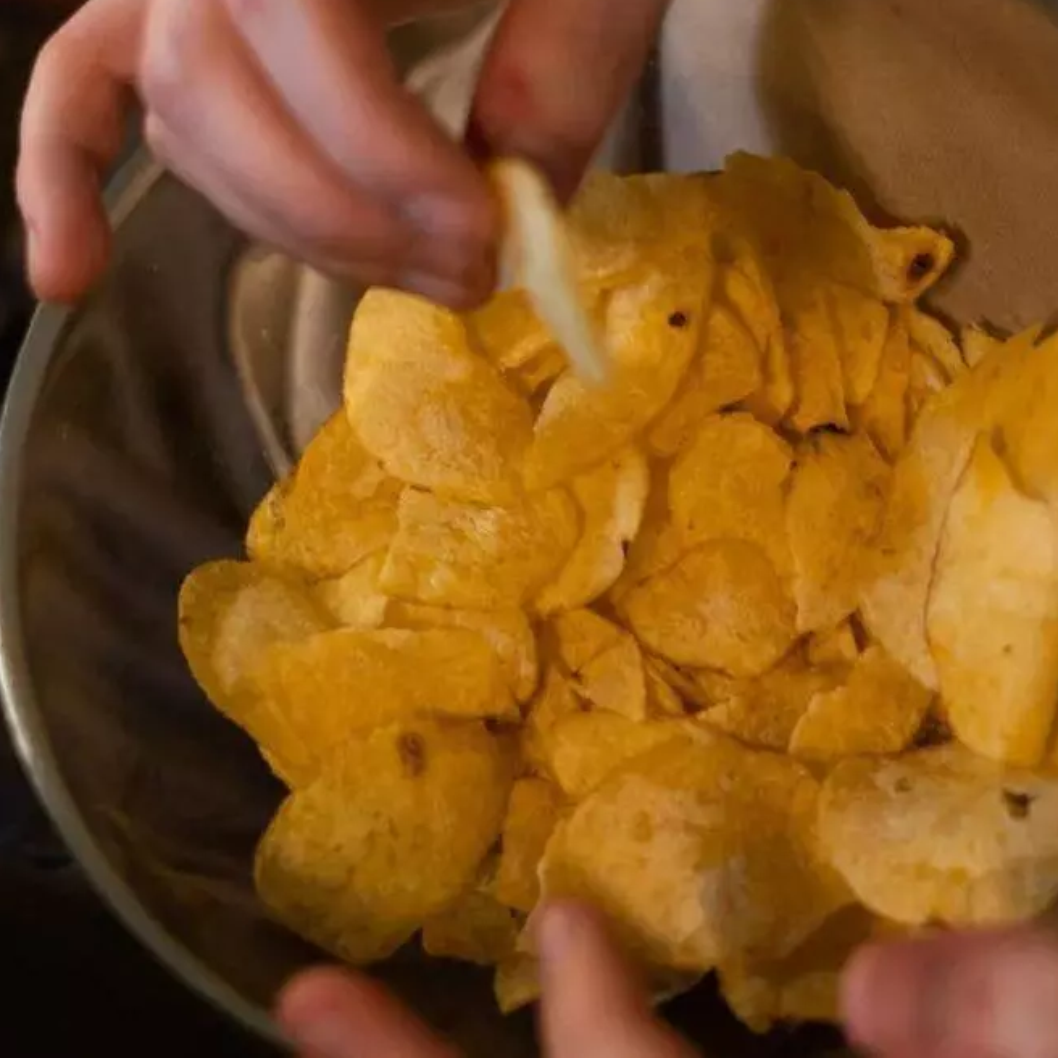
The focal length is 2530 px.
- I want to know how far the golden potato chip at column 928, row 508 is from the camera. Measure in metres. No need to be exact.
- It's about 0.44 metres away.
